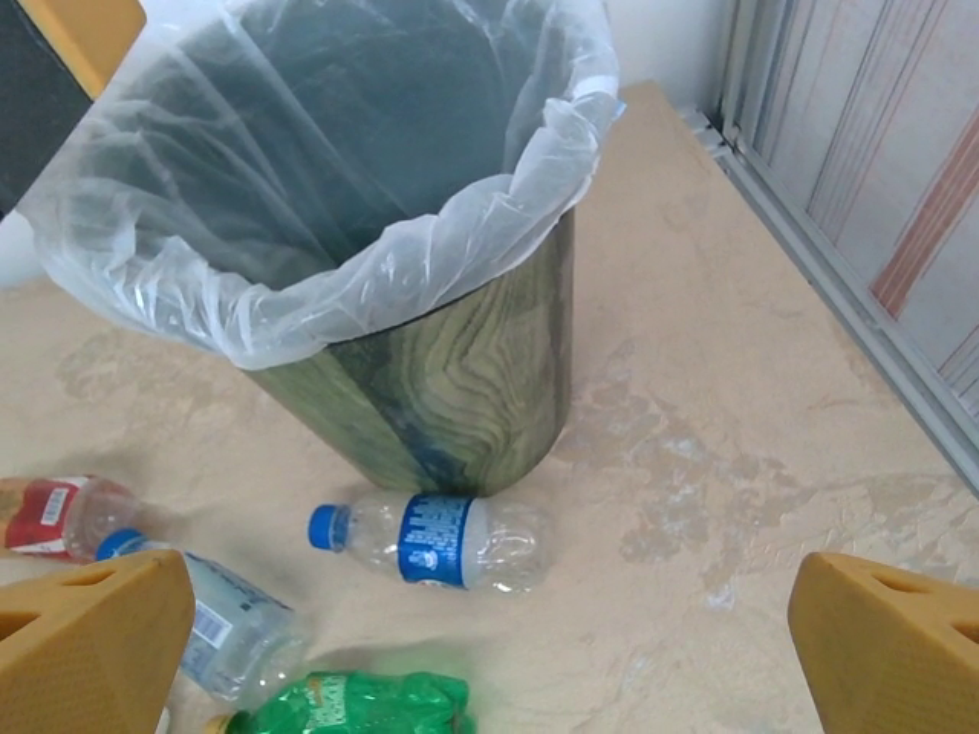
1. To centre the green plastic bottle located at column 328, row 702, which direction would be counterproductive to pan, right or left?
Right.
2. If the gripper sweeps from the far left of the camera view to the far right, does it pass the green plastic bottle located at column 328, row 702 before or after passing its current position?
Before.
